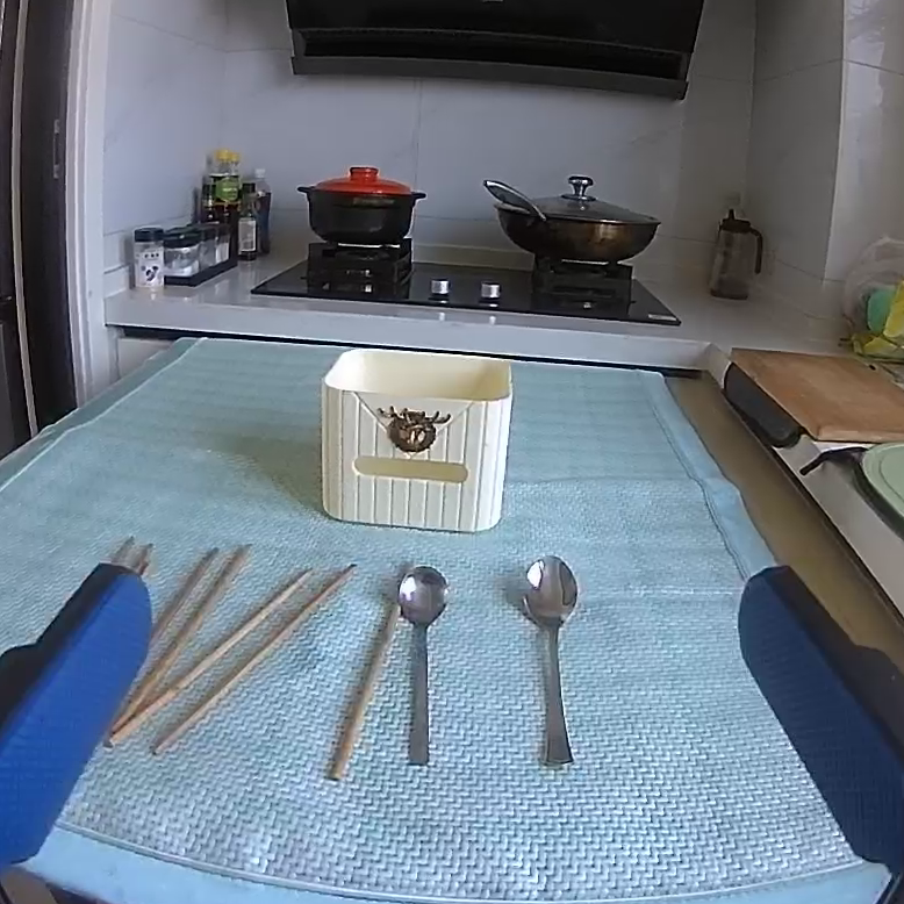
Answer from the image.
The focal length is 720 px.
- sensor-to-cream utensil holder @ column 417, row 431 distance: 0.591 meters.
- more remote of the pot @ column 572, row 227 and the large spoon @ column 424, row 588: The pot.
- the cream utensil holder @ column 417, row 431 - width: 0.154 meters.
